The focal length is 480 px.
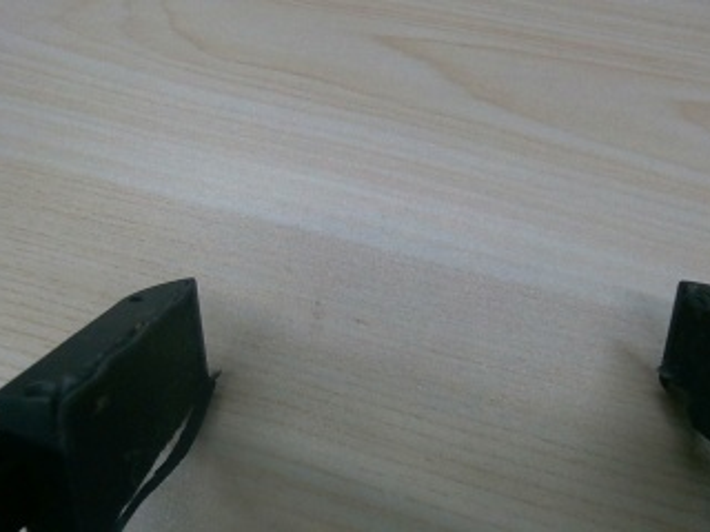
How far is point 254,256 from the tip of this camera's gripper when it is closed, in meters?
0.042

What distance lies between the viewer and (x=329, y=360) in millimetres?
103

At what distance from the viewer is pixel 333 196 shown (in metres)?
0.122

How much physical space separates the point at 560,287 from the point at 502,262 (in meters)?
0.014

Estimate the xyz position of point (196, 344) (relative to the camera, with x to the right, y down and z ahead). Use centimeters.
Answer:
(-2.6, 1.3, 8.2)

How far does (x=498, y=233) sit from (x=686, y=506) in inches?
2.60

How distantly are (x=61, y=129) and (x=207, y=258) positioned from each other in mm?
62

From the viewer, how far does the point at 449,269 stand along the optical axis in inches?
4.36

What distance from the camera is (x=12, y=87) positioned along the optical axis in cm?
14.6

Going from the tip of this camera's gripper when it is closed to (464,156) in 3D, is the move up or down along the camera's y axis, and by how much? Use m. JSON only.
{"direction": "up", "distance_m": 0.035}

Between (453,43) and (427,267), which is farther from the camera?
(453,43)

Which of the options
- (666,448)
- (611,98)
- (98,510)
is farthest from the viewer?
(611,98)

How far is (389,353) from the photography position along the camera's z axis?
102mm

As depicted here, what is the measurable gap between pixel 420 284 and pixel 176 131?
79mm

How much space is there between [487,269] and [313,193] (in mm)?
47

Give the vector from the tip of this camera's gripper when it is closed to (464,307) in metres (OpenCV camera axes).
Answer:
(0.008, 0.003, -0.005)

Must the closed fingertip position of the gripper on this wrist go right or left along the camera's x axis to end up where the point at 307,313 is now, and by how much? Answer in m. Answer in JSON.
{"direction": "left", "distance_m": 0.027}

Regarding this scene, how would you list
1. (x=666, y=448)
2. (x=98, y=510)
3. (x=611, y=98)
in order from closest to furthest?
(x=98, y=510)
(x=666, y=448)
(x=611, y=98)

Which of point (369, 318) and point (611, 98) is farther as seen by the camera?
point (611, 98)

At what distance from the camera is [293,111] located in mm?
136

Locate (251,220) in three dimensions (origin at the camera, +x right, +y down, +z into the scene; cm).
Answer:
(-2.5, -1.1, 12.0)

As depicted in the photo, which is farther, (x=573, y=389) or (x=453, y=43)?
(x=453, y=43)

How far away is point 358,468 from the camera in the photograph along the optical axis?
93 mm

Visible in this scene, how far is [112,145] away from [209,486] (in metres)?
0.092

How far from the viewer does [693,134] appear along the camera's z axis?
0.407 ft

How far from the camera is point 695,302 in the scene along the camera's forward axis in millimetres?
74

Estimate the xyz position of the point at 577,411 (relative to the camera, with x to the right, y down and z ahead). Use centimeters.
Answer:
(4.5, 3.0, 9.5)
